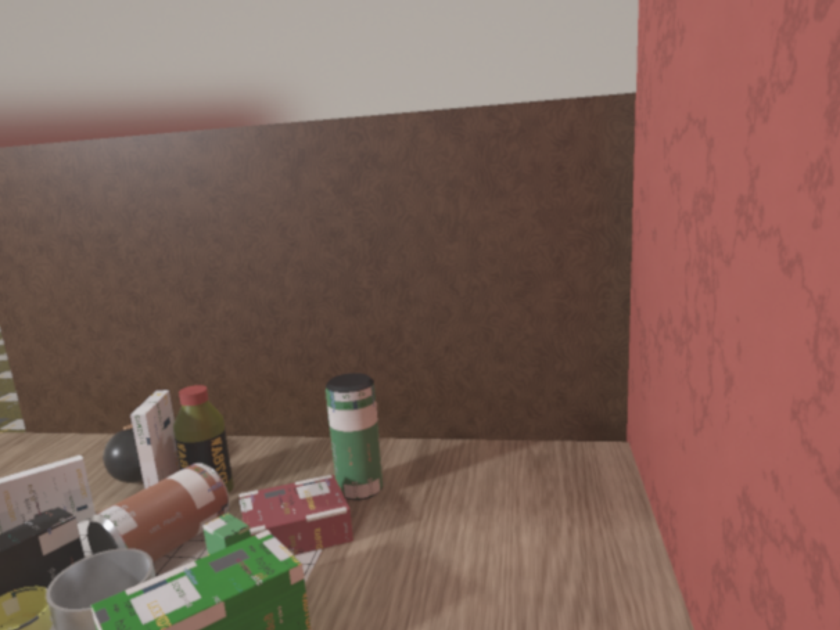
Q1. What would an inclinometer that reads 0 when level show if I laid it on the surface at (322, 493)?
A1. approximately 0°

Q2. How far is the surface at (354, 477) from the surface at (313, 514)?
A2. approximately 89 mm

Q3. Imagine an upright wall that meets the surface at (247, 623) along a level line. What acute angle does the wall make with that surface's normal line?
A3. approximately 90°

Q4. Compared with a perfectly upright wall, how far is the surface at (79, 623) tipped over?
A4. approximately 1°

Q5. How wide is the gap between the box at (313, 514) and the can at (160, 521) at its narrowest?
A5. approximately 11 mm

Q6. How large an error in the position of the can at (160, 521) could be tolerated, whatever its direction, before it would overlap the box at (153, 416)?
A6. approximately 19 mm

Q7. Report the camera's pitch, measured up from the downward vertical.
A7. approximately 76°

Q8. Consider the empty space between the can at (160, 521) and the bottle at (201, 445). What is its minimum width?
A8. approximately 18 mm

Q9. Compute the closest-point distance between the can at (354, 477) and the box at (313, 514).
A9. approximately 11 mm

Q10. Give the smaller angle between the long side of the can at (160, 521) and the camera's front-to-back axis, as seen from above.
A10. approximately 34°

